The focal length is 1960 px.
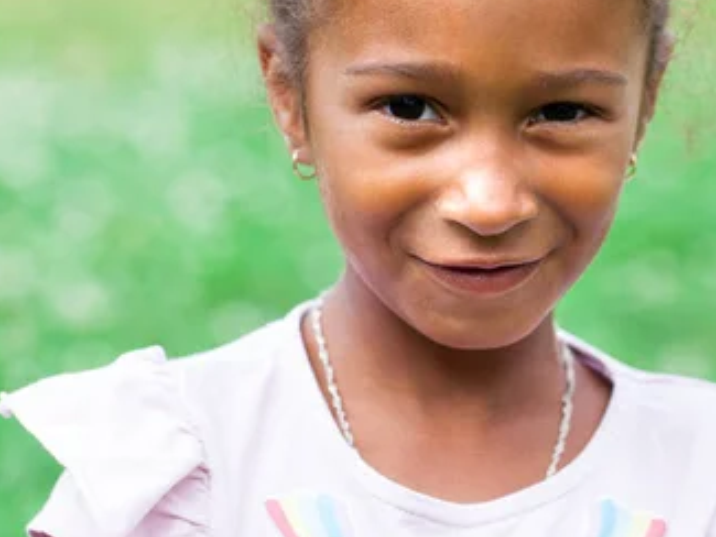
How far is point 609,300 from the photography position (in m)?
5.50

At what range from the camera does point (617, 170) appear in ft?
8.65

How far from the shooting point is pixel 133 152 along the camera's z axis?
21.2ft

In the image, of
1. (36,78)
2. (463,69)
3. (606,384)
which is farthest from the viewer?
(36,78)

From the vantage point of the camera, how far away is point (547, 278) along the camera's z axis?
262 cm

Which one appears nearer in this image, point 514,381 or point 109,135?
point 514,381

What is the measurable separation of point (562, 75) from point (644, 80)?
0.26 m

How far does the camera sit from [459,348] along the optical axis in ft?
9.22

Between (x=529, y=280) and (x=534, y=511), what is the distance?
367 millimetres

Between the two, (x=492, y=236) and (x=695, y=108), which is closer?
(x=492, y=236)

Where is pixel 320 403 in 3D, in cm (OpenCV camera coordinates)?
(-5, 19, 281)

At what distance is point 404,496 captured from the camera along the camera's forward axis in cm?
273

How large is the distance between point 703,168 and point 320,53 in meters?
3.96

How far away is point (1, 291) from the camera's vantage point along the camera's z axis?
5.38 metres

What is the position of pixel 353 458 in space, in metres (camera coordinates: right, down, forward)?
(-0.01, 0.27, 2.76)

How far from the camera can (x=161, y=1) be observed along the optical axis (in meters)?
8.63

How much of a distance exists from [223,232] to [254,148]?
2.27 ft

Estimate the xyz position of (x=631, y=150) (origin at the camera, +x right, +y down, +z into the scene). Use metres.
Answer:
(0.38, -0.16, 2.70)

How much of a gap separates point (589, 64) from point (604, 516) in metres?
0.67

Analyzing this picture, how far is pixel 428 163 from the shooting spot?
254cm

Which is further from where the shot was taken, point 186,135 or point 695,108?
point 186,135

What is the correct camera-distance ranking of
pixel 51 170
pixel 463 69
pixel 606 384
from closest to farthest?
1. pixel 463 69
2. pixel 606 384
3. pixel 51 170

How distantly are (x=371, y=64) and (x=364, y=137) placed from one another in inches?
3.8
